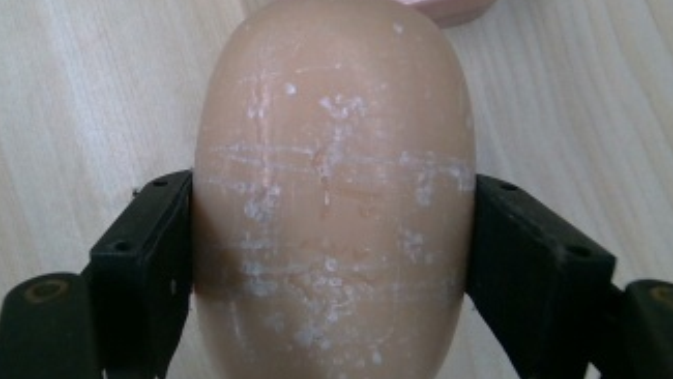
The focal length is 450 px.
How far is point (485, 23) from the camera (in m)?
0.167
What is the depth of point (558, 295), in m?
0.066
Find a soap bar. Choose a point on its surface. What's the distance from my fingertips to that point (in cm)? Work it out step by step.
Where the fingertips would meet: pixel (318, 193), depth: about 11.2 cm
Soap bar: pixel (334, 187), depth: about 7.6 cm
Forward = object depth - fingertip depth = 7.6 - 11.2 = -3.6 cm
Right of the fingertips: about 0.0 cm
Down from the fingertips: about -0.3 cm
Total distance = sqrt(forward^2 + right^2 + down^2) = sqrt((-3.6)^2 + 0.0^2 + (-0.3)^2) = 3.6 cm
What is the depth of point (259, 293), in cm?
8.0
